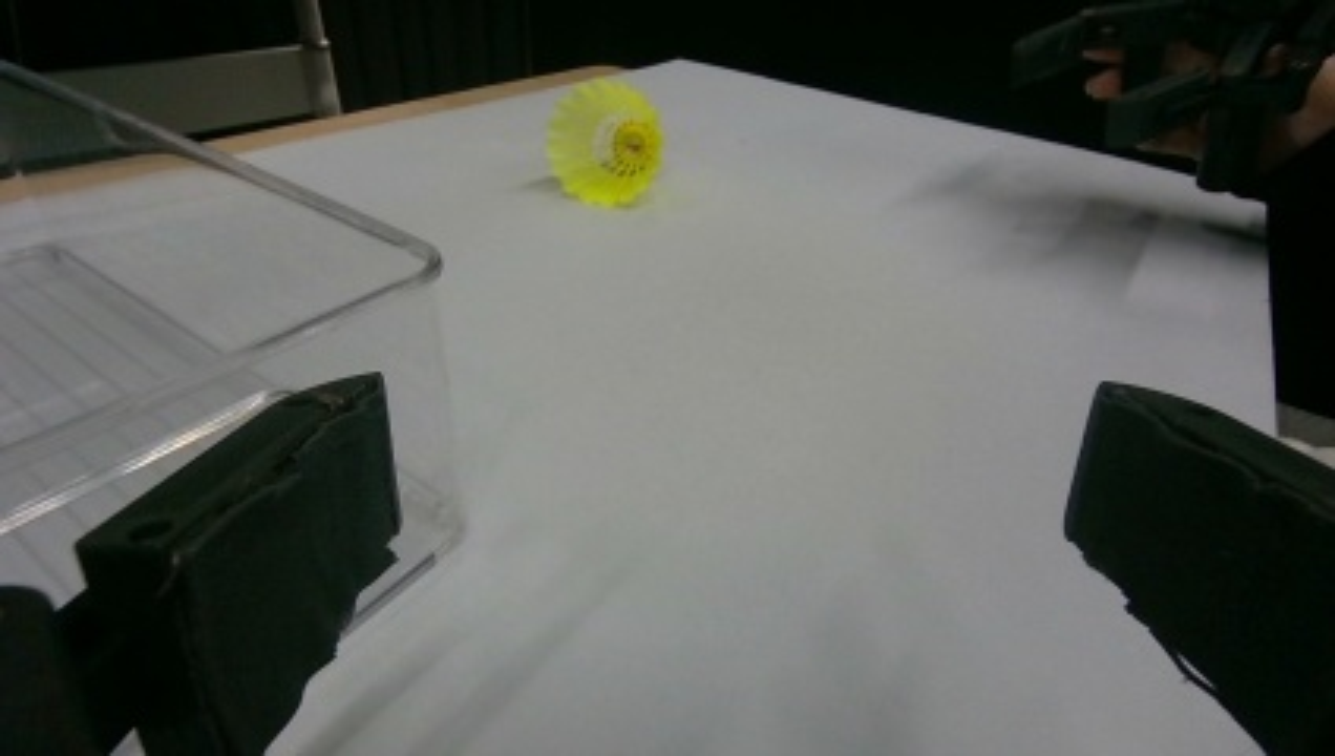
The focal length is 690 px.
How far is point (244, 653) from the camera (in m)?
0.061
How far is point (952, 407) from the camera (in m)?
0.247
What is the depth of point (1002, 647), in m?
0.169
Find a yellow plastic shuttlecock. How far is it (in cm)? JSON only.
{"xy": [606, 133], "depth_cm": 36.5}
